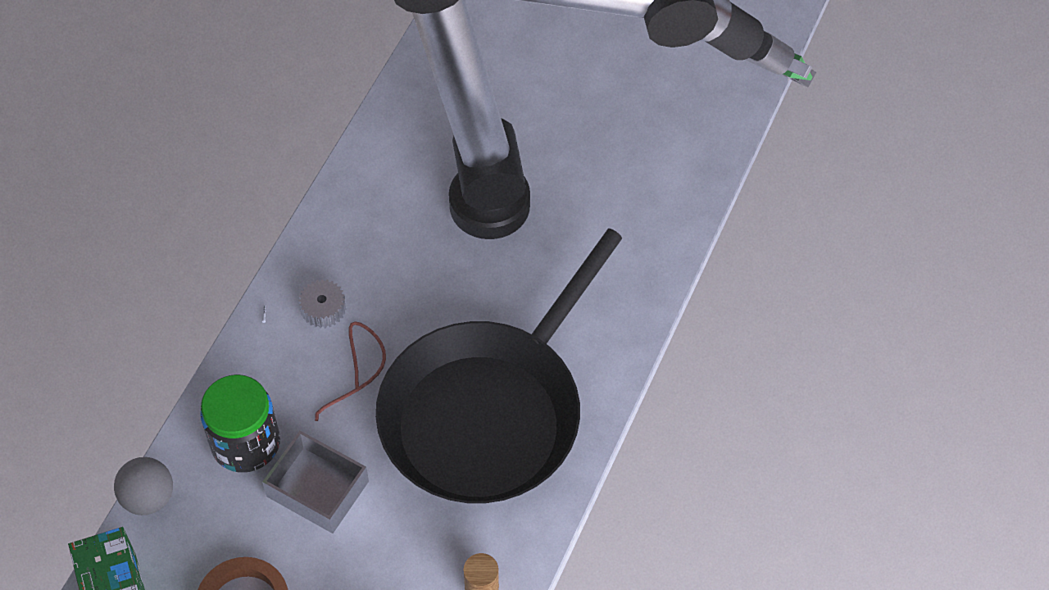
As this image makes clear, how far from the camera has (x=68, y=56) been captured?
319.6 cm

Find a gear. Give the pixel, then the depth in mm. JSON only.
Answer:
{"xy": [322, 303], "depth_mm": 2207}

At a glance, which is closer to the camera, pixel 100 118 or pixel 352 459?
pixel 352 459

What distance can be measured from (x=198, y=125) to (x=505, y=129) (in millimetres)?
1059

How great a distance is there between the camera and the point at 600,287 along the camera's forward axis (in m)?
2.25

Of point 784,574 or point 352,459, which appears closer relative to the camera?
point 352,459

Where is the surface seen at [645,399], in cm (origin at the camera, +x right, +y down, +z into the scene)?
(19.1, 16.5, 285.1)

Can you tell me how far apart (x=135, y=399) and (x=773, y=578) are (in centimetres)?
103.1

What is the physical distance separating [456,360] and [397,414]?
0.337ft

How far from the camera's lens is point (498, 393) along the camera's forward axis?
2166mm

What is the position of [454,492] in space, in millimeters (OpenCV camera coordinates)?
(-82, 230, 2099)

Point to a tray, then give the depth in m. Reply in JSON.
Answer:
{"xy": [315, 482], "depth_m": 2.106}

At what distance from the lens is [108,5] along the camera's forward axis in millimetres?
3256

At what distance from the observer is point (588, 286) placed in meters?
2.19

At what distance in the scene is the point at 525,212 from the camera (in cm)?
227.6

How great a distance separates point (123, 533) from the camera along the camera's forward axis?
1.99 metres

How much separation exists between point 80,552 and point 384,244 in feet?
1.82

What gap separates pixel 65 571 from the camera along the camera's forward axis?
2698mm

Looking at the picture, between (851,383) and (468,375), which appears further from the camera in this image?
(851,383)
